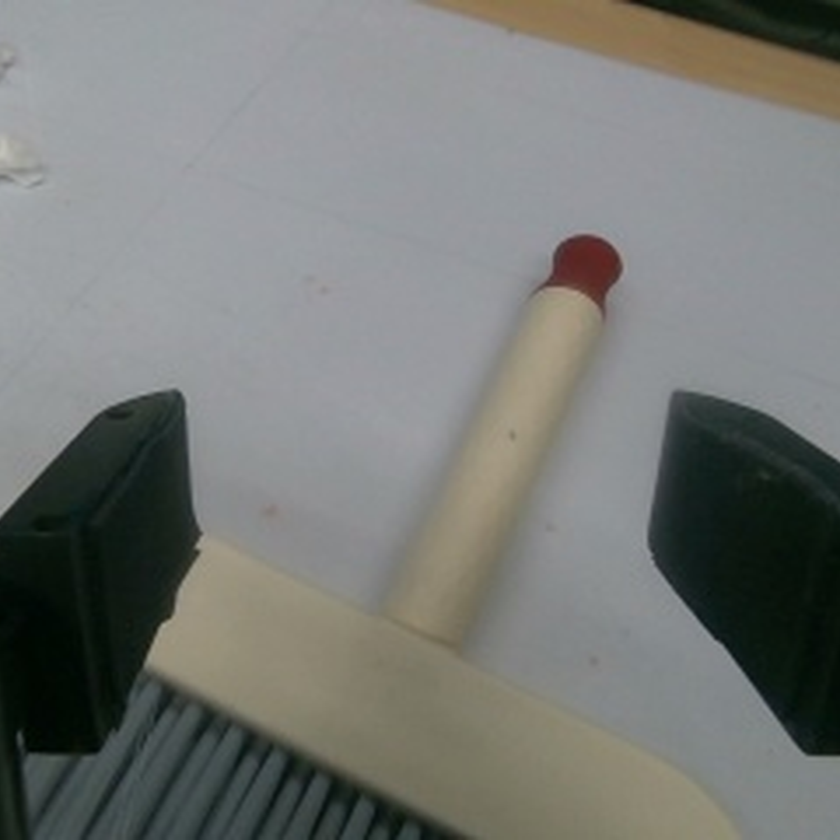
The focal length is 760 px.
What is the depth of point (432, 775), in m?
0.145
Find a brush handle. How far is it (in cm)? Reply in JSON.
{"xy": [442, 579], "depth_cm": 18.1}
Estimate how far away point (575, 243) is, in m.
0.238
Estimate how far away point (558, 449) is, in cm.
21.7
